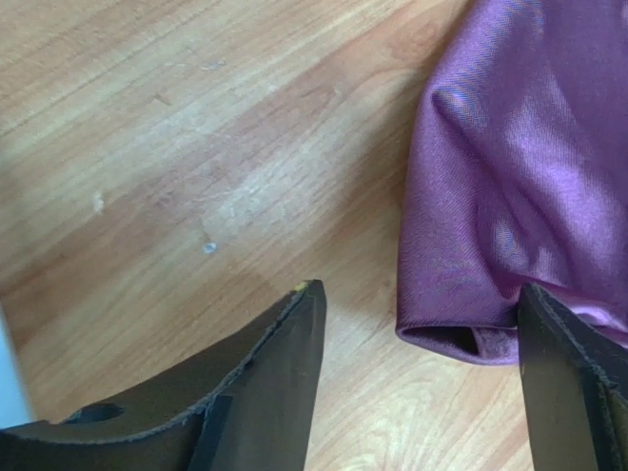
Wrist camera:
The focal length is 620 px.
I need to know: is the point at (225, 296) over 12 in from the camera?
Answer:
Nope
Give me the depth of the point at (192, 460). Reply in plain English.
Answer:
2.6 in from the camera.
For this image, determine the depth of the point at (504, 3). Reply in plain English.
Answer:
Estimated at 7.3 in.
Give the 3D distance separating the point at (192, 460) and the point at (244, 211). Reply in plain English.
Answer:
Around 4.0 in.
please estimate depth for the point at (160, 76)
Reply in plain English.
Answer:
I'd say 6.0 in.
